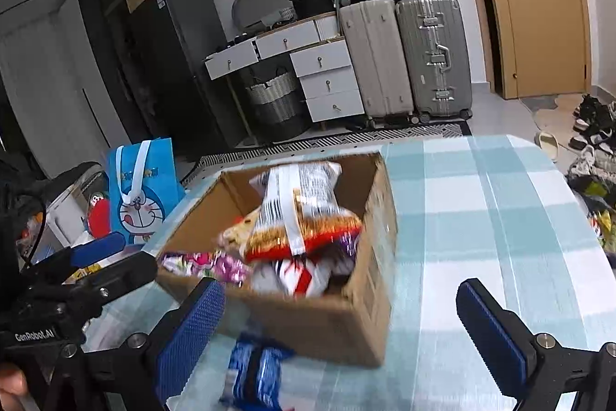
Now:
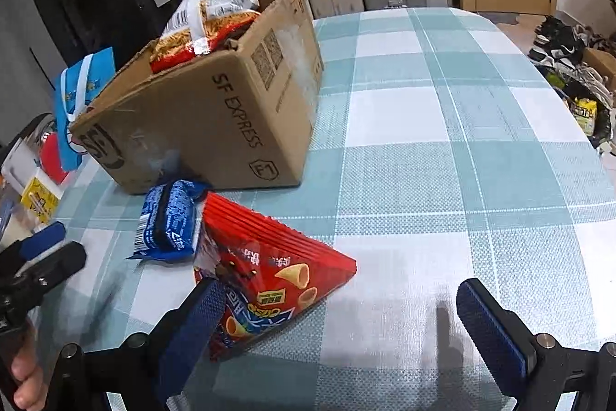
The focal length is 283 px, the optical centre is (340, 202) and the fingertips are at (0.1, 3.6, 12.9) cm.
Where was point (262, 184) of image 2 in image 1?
[347, 362]
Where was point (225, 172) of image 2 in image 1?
[314, 351]
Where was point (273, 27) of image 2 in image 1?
[372, 244]
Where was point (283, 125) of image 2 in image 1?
[375, 330]
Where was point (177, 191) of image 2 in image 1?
[266, 358]
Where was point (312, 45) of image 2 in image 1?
[391, 216]
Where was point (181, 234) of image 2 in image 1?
[270, 394]
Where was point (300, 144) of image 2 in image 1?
[384, 333]
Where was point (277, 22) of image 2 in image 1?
[375, 232]
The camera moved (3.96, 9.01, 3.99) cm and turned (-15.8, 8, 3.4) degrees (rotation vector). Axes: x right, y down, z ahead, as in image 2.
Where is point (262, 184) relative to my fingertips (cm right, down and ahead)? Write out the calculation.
In image 1: (347, 362)
Lens distortion: too large to triangulate
Depth ≈ 20.9 cm
Right of the camera ≈ -5.9 cm
Down from the camera ≈ -1.4 cm
Offset = (right, down, depth) − fingertips = (-5.9, -1.4, 20.9) − (0.1, 3.6, 12.9) = (-6.0, -5.0, 8.0) cm
Between the fingers? no
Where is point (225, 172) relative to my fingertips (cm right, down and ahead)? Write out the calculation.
In image 1: (314, 351)
Lens distortion: too large to triangulate
Depth ≈ 20.1 cm
Right of the camera ≈ -8.7 cm
Down from the camera ≈ -2.3 cm
Offset = (right, down, depth) − fingertips = (-8.7, -2.3, 20.1) − (0.1, 3.6, 12.9) = (-8.8, -5.9, 7.2) cm
Between the fingers? no
